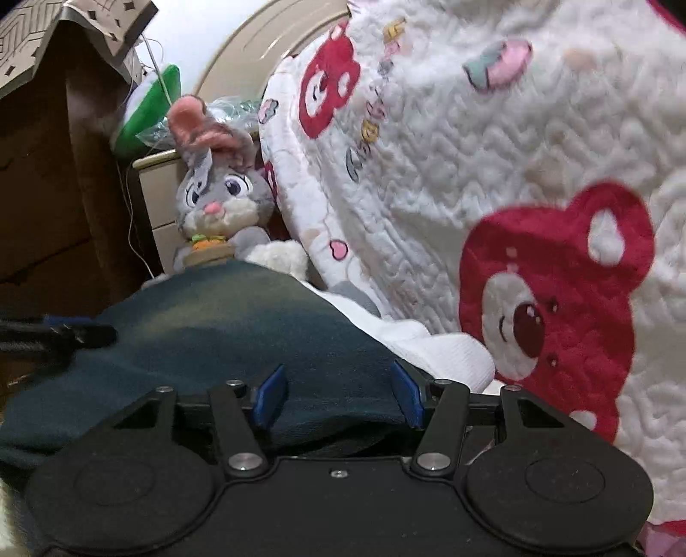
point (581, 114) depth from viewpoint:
5.8 inches
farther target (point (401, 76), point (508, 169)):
point (401, 76)
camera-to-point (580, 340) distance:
7.7 inches
